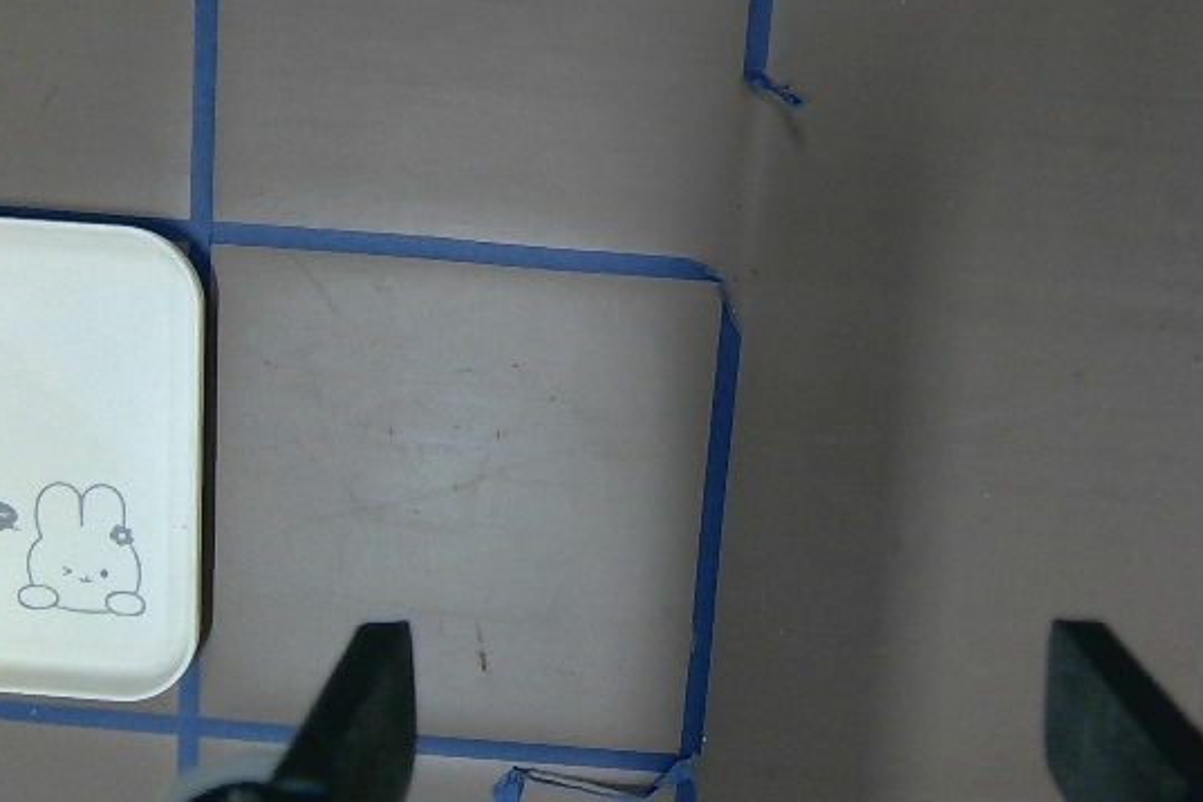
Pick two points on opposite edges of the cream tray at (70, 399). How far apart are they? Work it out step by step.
Real size: about 22.9 cm
Opposite edges: (77, 213), (77, 697)
Apparent size = 697 - 213 = 484 px
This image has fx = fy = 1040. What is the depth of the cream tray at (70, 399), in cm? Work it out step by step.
Distance = focal length * real size / apparent size = 1040 * 22.9 / 484 = 49.2 cm
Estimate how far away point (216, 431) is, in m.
0.475
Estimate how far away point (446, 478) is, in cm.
47.8
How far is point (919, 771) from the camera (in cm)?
49.7
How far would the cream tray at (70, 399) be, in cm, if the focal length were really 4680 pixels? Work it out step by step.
Distance = focal length * real size / apparent size = 4680 * 22.9 / 484 = 221.4 cm
